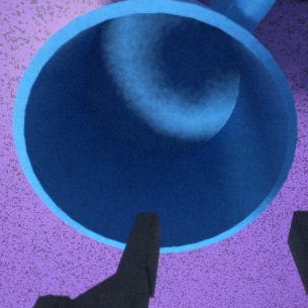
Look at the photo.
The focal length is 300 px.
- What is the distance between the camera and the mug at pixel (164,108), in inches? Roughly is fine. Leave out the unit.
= 7
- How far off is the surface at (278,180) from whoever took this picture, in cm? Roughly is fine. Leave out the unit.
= 10
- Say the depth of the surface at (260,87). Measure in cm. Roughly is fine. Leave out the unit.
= 11
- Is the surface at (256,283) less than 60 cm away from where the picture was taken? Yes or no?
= Yes
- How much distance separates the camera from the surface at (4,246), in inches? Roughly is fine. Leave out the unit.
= 9
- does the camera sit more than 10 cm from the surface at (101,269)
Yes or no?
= Yes
